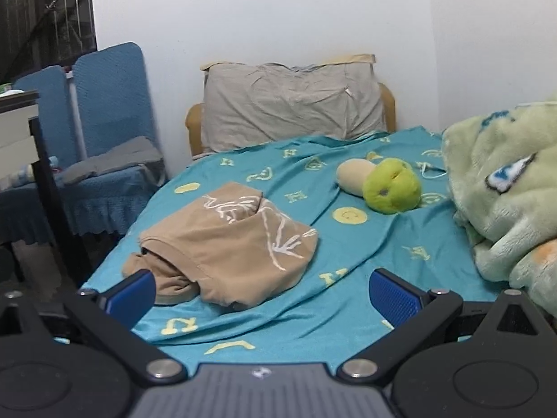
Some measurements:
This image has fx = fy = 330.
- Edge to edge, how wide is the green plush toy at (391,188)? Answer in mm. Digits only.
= 96
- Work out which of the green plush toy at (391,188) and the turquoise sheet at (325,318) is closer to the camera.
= turquoise sheet
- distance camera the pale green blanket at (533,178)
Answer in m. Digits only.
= 0.29
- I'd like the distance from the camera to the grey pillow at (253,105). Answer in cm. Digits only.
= 118
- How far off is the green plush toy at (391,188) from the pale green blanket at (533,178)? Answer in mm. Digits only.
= 323
